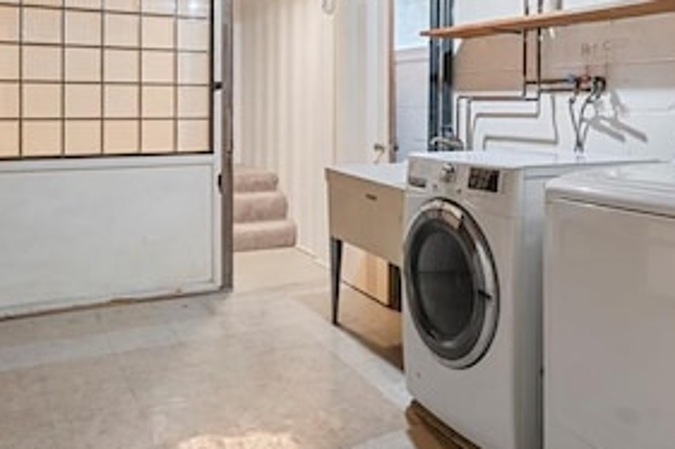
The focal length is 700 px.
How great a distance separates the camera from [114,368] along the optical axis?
3530 millimetres

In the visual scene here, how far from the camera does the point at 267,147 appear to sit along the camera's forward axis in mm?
6589

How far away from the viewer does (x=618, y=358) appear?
188 cm

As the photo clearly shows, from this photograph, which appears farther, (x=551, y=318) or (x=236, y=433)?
(x=236, y=433)

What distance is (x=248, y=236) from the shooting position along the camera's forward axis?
5.93 metres

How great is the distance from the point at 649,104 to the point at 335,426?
6.04 ft

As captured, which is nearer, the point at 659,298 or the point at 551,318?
the point at 659,298

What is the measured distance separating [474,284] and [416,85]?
232 cm

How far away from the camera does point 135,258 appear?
4.55 metres

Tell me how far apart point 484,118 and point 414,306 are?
1471 millimetres

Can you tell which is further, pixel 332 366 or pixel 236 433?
pixel 332 366

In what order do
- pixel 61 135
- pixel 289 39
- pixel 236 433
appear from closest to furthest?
pixel 236 433
pixel 61 135
pixel 289 39

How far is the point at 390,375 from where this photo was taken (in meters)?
3.35

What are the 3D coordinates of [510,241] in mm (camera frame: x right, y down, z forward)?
(573, 48, 2279)

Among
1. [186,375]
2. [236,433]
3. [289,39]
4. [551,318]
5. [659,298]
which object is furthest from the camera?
[289,39]

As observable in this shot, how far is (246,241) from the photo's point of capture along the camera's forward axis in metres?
5.92

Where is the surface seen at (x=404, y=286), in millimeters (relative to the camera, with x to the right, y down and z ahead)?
(284, 240, 2900)

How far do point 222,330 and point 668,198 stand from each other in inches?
111

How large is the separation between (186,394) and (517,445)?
1.49m

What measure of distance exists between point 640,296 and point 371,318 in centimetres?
247

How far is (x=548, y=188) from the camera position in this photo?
2.06m

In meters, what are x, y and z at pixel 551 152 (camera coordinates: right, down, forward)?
(1.05, -0.36, 3.31)

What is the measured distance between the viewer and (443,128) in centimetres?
415
